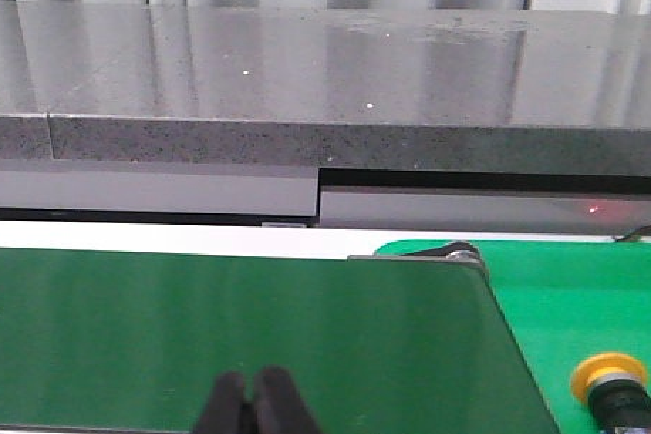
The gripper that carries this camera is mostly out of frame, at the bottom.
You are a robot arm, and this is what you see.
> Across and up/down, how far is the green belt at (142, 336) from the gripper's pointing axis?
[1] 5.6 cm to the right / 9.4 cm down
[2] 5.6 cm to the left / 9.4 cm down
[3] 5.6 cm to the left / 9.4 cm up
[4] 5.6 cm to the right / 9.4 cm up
[2] 5.6 cm to the left / 9.4 cm down
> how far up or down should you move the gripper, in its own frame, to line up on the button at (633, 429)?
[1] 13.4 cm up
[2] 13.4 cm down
[2] 13.4 cm down
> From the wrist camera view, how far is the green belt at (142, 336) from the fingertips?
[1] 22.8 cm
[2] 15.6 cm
[1] 22.8 cm
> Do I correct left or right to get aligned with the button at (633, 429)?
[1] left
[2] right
[2] right
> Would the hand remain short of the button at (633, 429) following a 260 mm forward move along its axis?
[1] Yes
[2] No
[2] No
